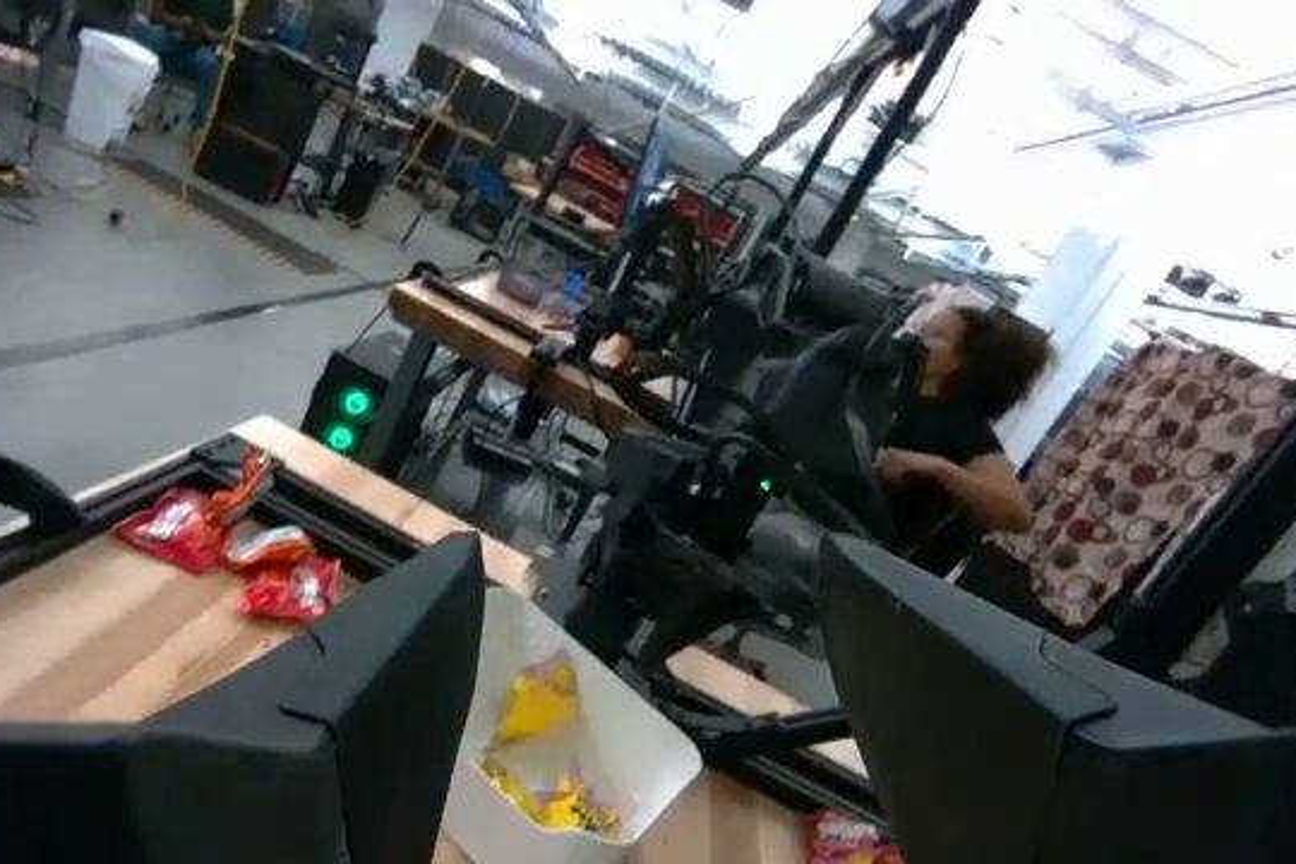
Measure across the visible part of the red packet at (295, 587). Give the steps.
True size ≈ 5.9 cm
Opposite edges: (249, 583), (331, 591)
Size in the image = √((331 − 249)² + (591 − 583)²) = 82 px
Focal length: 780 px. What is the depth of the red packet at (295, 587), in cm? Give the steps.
Depth = focal length × true size / size in the image = 780 × 5.9 / 82 = 56.1 cm
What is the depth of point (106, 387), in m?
2.46
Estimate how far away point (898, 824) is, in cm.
8.5
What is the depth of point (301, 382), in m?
3.20
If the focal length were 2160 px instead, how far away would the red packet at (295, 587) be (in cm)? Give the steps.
Depth = focal length × true size / size in the image = 2160 × 5.9 / 82 = 155.4 cm
